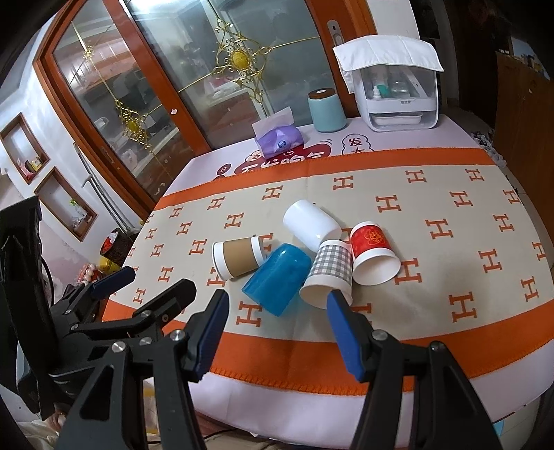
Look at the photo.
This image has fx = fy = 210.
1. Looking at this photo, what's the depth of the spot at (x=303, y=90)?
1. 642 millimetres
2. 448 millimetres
1.
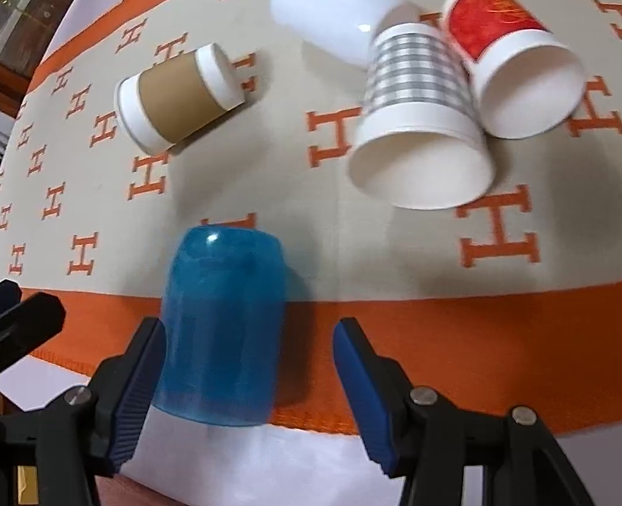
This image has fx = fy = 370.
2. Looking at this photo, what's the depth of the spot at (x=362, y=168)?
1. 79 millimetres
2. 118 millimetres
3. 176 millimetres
3.
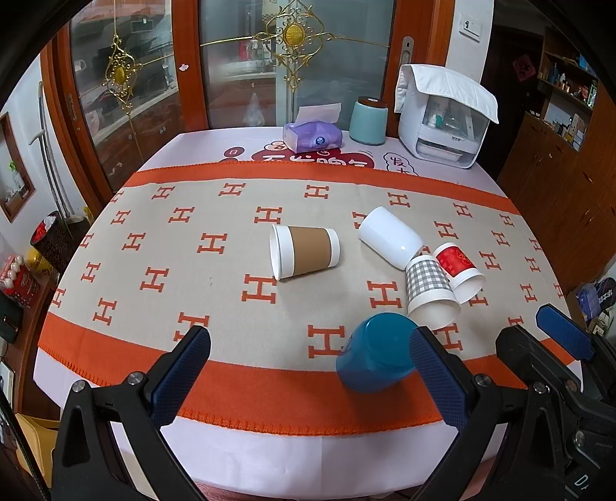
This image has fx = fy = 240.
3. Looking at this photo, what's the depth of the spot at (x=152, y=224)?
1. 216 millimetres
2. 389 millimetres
2.
